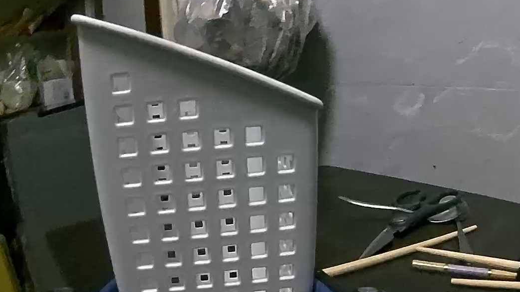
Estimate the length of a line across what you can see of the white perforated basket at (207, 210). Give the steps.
True span ≈ 6.1 cm
Edge pixels: (98, 194), (315, 204)
Apparent span = √((315 - 98)² + (204 - 194)²) = 217 px
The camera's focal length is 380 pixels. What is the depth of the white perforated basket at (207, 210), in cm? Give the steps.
Depth = focal length × true span / apparent span = 380 × 6.1 / 217 = 10.7 cm
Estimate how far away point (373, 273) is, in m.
0.26
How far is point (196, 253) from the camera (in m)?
0.11
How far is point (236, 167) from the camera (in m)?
0.10
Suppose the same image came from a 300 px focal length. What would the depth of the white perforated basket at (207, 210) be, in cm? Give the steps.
Depth = focal length × true span / apparent span = 300 × 6.1 / 217 = 8.4 cm
